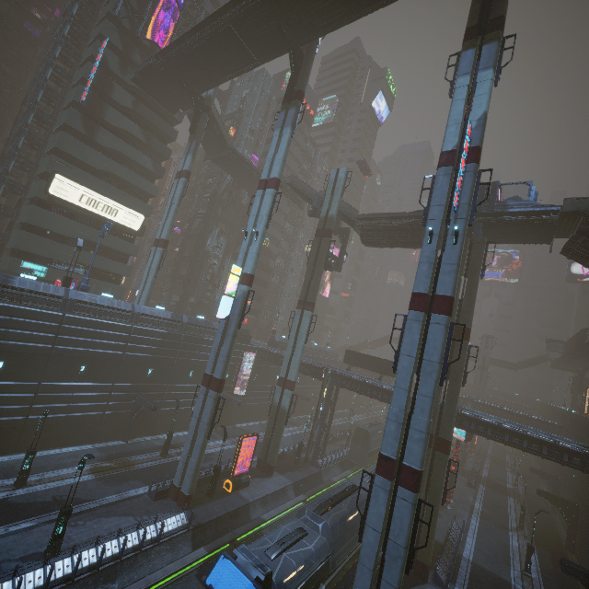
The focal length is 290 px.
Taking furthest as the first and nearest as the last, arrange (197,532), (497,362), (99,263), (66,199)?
1. (497,362)
2. (99,263)
3. (66,199)
4. (197,532)

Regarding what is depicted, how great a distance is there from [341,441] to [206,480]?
2840 cm

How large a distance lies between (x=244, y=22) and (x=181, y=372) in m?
36.5

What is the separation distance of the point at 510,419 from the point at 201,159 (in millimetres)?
74172

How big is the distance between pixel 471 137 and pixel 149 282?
108 ft

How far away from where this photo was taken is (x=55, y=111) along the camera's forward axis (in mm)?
37625

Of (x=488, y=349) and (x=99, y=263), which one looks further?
(x=488, y=349)

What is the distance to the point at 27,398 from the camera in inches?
958

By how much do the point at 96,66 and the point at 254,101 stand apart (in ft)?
88.6

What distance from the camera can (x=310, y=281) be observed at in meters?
34.4

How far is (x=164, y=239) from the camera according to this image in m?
34.8

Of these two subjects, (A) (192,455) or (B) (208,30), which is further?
(B) (208,30)

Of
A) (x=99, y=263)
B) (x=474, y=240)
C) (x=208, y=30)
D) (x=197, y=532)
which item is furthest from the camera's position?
(x=99, y=263)

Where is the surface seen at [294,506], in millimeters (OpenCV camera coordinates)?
(-45, 20529, 28500)

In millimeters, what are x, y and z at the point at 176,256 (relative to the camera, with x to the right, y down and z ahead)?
(-20994, -6780, 52281)

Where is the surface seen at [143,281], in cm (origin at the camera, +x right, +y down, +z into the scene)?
(-1801, -159, 3503)

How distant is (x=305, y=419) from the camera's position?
186 feet

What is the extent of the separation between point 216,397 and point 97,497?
10875 millimetres

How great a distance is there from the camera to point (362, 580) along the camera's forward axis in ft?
48.7

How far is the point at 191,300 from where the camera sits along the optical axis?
4884cm

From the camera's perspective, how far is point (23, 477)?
2092 centimetres

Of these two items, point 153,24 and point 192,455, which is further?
point 153,24

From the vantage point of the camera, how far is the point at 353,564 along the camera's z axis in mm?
23125
